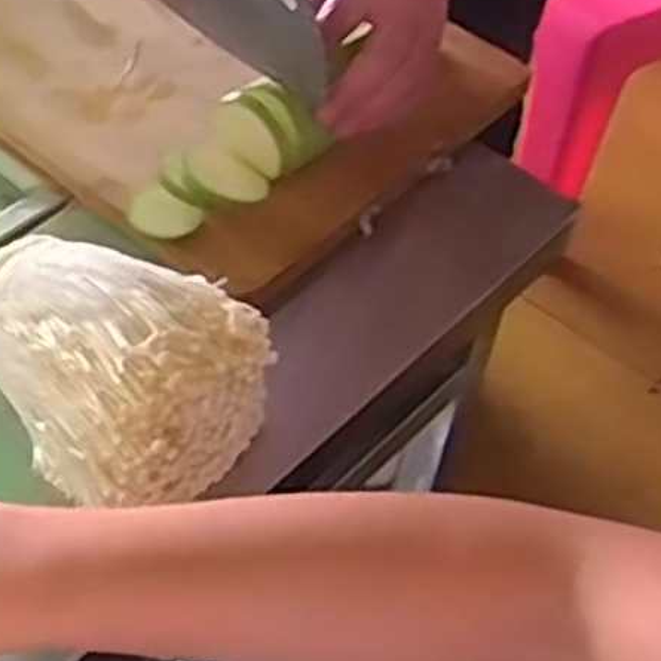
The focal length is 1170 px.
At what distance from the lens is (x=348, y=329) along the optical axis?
0.794 metres

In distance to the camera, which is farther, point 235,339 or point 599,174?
point 599,174

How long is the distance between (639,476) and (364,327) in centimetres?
75.2

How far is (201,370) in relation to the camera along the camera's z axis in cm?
57.6

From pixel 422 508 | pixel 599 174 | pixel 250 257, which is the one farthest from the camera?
pixel 599 174

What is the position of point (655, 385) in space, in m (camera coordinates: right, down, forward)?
(0.397, 0.068, 1.452)

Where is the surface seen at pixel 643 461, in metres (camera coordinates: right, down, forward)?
(0.380, 0.159, 1.439)

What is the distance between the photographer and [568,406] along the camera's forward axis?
143.8 cm

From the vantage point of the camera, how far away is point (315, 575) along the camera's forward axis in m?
0.391

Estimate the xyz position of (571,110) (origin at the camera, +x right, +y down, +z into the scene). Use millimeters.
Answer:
(302, -276, 1494)

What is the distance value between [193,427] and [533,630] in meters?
0.227

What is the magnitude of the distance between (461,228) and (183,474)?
0.961 feet

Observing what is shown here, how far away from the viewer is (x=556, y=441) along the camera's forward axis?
1.427m

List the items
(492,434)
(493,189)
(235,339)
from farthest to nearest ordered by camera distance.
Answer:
(492,434)
(493,189)
(235,339)

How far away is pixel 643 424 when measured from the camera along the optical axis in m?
1.450

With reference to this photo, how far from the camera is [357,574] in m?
0.394

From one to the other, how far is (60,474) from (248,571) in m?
0.235

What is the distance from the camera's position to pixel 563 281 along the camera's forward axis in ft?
5.035

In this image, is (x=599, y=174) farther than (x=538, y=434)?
Yes

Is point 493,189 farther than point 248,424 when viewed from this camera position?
Yes

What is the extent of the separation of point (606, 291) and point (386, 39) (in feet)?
2.944

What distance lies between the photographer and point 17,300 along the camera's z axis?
1.943ft

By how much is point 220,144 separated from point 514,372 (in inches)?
30.23
